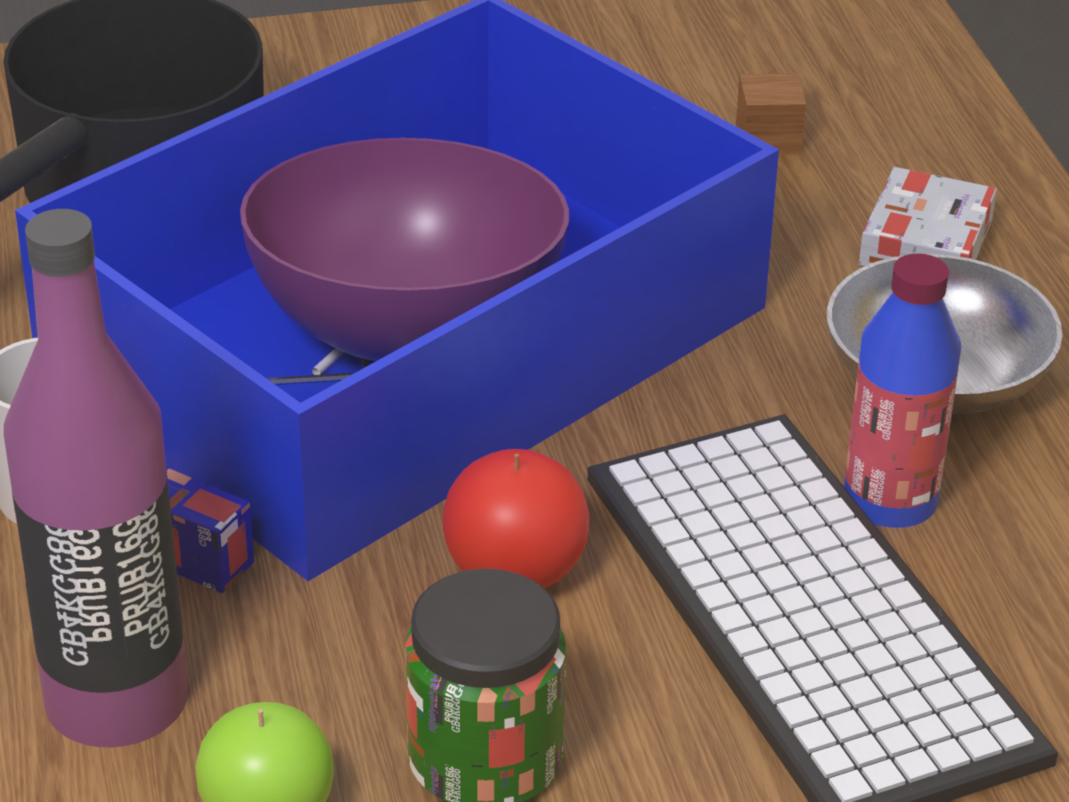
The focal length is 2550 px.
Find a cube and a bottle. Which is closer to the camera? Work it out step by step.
Cube: pixel (772, 110), depth ≈ 174.9 cm
Bottle: pixel (904, 397), depth ≈ 140.7 cm
Comparison: 140.7 < 174.9
Answer: bottle
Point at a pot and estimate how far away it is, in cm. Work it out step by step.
Location: (119, 82)
Edge pixels: (13, 118), (240, 14)
Size in pixels = √((240 - 13)² + (118 - 14)²) = 250 px
Actual size ≈ 17.4 cm
Depth = focal length × actual size / size in pixels = 2550 × 17.4 / 250 = 177.5 cm
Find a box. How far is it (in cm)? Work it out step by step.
Location: (927, 217)
Edge pixels: (871, 215), (984, 237)
Size in pixels = √((984 - 871)² + (237 - 215)²) = 115 px
Actual size ≈ 7.4 cm
Depth = focal length × actual size / size in pixels = 2550 × 7.4 / 115 = 164.1 cm
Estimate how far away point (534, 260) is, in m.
1.49
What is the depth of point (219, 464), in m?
1.44
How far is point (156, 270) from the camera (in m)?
1.59
